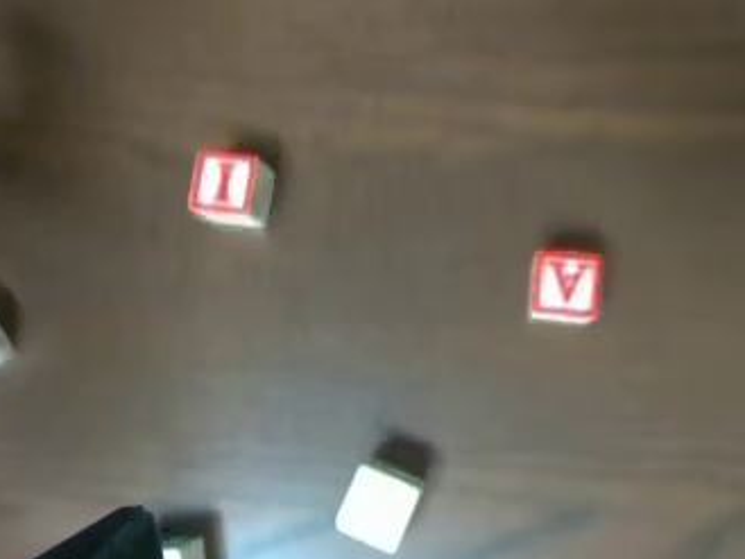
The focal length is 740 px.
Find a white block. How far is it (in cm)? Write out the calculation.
Position in the image: (381, 501)
Opposite edges: (362, 542), (394, 470)
Size in pixels = sqrt((394 - 362)^2 + (542 - 470)^2) = 79 px
True size ≈ 3.5 cm
Distance = focal length * true size / size in pixels = 740 * 3.5 / 79 = 32.8 cm
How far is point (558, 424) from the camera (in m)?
0.361
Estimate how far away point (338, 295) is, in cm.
37.4
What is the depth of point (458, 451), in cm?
36.2
